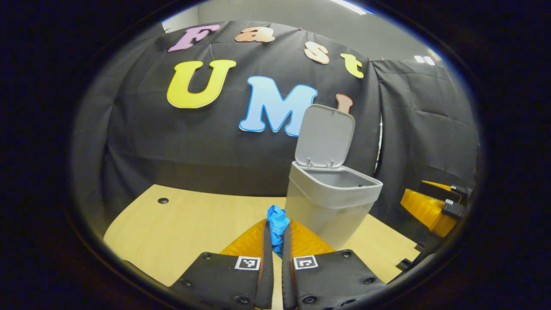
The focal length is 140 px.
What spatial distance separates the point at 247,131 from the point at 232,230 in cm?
52.4

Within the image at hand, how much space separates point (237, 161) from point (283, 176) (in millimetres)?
287

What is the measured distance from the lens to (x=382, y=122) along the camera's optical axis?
899 millimetres

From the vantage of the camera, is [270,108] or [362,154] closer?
[270,108]

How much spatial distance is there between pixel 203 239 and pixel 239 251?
1.533 ft

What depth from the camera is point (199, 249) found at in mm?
310

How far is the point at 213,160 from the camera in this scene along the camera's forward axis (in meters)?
0.66

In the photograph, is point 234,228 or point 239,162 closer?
point 234,228

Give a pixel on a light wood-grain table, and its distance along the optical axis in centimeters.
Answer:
(193, 224), 43.1 centimeters

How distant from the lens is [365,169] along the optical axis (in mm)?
1001

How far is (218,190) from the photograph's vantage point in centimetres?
70.6

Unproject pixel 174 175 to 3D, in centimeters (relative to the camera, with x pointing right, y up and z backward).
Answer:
(-54.8, -11.2, -60.2)

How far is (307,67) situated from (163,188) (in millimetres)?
1205

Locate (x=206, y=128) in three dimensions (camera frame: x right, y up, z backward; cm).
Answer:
(-33.5, 15.8, -60.3)

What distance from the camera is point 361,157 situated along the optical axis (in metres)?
0.97

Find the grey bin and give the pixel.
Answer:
(329, 206)

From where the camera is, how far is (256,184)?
0.77 meters

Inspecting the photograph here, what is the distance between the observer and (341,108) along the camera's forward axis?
2.698 feet
